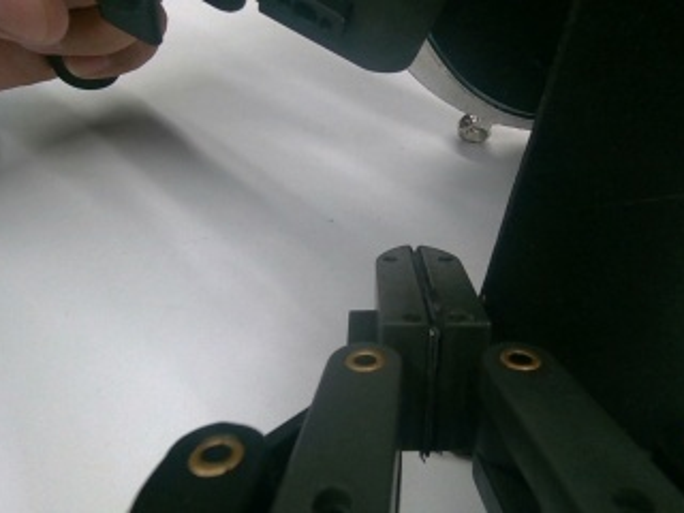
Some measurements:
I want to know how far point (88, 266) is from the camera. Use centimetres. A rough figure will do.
16 cm.
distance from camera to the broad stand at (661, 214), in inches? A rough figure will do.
3 in.
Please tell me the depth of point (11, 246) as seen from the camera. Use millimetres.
173 mm.
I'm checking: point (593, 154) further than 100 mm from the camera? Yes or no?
No.
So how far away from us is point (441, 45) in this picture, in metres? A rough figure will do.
0.12 m.
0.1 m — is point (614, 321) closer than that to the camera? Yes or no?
Yes.
